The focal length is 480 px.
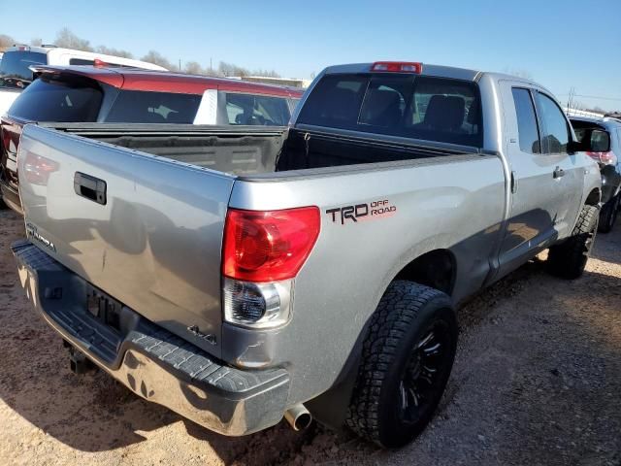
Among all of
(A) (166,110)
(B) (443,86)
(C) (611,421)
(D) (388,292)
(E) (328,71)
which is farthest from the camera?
(A) (166,110)

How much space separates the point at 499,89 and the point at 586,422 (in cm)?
217

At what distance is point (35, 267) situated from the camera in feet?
8.12

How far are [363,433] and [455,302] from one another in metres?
1.07

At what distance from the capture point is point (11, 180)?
15.5 feet

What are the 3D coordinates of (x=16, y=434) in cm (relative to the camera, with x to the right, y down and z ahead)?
(-152, 104, 250)

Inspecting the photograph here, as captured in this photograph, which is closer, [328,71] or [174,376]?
[174,376]

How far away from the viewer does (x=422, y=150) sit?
10.7 ft

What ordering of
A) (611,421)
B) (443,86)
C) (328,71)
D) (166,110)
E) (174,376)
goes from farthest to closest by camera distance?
(166,110)
(328,71)
(443,86)
(611,421)
(174,376)

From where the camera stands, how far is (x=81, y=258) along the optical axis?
7.62 feet

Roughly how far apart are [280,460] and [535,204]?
2.52 meters

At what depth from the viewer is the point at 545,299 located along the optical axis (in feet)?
15.6

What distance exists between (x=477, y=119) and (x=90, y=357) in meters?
2.69

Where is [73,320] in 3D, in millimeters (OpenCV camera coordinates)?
(-1157, 428, 2354)

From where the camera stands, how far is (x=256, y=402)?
5.59 feet

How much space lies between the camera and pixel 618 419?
290 cm

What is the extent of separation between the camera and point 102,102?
4.70 m

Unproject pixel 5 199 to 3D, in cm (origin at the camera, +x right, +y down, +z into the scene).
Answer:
(-311, -34, 491)

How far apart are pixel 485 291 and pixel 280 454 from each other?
3077 millimetres

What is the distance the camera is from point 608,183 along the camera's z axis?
7.48 metres

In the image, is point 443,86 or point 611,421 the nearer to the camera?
point 611,421

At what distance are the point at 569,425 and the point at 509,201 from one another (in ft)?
4.53
